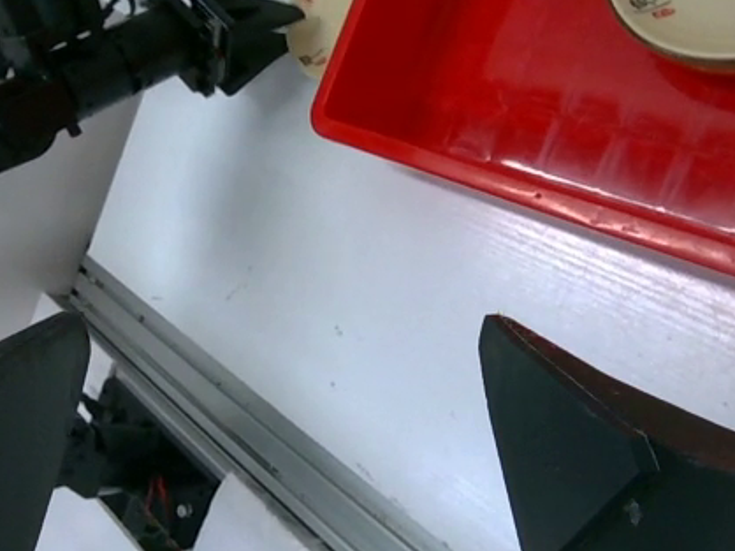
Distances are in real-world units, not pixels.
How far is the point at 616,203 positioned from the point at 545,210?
7.5cm

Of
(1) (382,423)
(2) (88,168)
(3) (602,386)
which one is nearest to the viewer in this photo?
(3) (602,386)

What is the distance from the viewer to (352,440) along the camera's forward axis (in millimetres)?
508

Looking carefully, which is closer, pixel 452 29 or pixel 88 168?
pixel 452 29

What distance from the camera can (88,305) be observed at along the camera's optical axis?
2.527ft

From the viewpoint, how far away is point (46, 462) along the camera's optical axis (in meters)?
0.12

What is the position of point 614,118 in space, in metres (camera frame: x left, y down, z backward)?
(-0.146, -0.093, -0.418)

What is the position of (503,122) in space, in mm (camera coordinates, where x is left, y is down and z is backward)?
(-90, -102, -463)

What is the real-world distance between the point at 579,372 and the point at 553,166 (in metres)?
0.35

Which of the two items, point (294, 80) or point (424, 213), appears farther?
point (294, 80)

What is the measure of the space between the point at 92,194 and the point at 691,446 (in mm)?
832

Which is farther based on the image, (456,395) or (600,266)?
(456,395)

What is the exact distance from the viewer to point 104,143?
0.80m

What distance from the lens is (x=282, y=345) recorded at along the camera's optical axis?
566 mm

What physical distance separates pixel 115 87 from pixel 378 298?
25.0 centimetres

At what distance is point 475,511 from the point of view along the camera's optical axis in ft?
1.45

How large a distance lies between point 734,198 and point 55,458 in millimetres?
357

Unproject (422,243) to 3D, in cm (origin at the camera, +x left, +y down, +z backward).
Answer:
(-3.8, -2.3, -49.3)

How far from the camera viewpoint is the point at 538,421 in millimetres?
115

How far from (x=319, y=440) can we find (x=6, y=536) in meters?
0.43

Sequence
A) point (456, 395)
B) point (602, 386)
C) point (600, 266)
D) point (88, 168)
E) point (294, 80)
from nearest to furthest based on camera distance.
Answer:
point (602, 386)
point (600, 266)
point (456, 395)
point (294, 80)
point (88, 168)

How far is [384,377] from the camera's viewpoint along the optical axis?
0.50 meters

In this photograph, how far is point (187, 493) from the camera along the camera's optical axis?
0.59 metres
